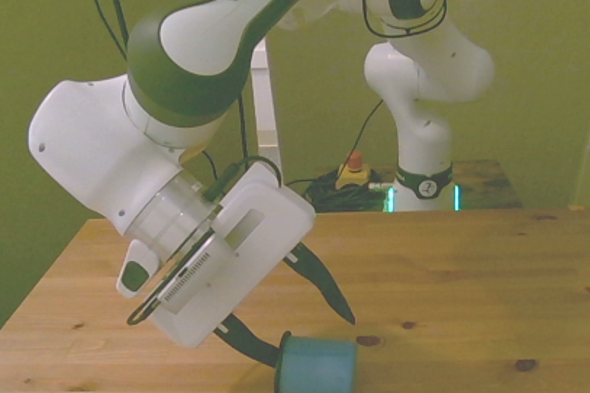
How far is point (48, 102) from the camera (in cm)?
49.1
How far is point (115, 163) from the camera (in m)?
0.498
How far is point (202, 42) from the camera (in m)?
0.463
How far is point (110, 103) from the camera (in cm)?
52.9
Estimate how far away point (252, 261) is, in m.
0.545
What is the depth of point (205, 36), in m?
0.466
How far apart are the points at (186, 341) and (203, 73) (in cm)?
27.0
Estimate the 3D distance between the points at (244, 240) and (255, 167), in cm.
6.9
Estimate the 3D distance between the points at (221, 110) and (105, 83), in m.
0.136
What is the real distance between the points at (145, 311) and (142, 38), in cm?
25.6
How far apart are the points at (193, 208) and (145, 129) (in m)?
0.088
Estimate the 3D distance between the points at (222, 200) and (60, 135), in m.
0.148
